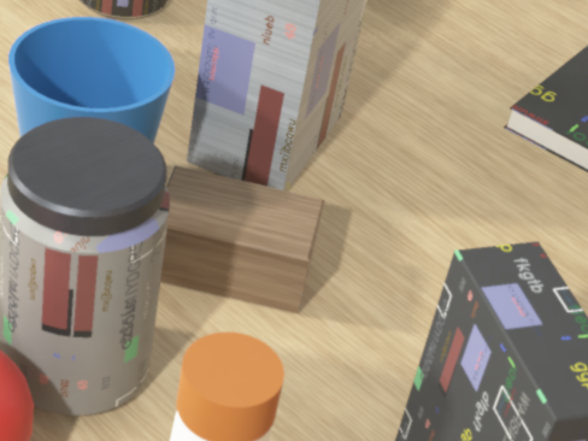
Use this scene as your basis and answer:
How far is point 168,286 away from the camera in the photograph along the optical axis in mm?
760

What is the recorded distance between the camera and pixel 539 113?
0.914 meters

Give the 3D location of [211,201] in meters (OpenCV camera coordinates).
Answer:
(-0.045, -0.010, 0.755)

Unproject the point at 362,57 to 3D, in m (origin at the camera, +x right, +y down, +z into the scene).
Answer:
(0.047, -0.113, 0.965)

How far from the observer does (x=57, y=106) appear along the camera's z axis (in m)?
0.715

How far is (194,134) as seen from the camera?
2.725 ft

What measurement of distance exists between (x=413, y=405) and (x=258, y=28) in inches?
10.13

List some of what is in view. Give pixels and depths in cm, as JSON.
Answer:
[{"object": "box", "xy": [280, 36], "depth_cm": 76.7}, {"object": "block", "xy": [239, 239], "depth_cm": 73.5}, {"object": "jar", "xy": [81, 262], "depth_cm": 60.6}]

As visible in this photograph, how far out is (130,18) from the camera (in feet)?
3.126

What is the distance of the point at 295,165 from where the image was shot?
32.89 inches

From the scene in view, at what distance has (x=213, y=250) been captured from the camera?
0.739m

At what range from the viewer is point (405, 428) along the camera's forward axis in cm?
62.0
